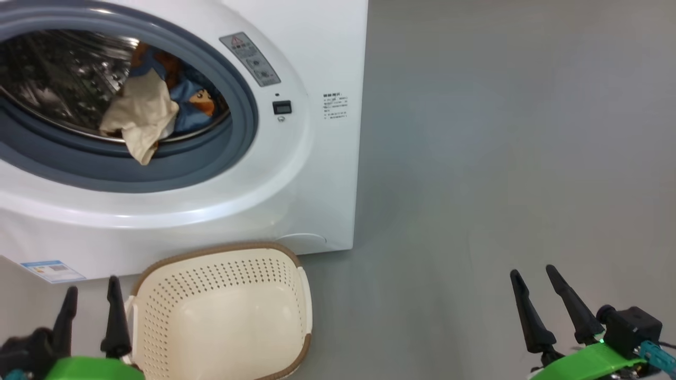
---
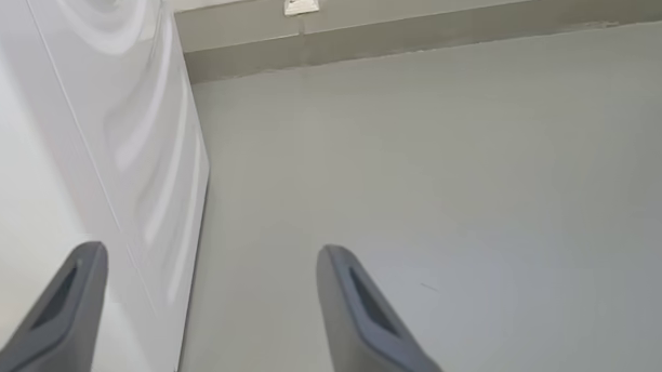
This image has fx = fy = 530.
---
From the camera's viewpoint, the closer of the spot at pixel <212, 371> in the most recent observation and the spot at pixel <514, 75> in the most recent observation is the spot at pixel <212, 371> in the most recent observation.
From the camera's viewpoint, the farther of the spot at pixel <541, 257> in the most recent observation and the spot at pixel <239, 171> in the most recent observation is the spot at pixel <239, 171> in the most recent observation.
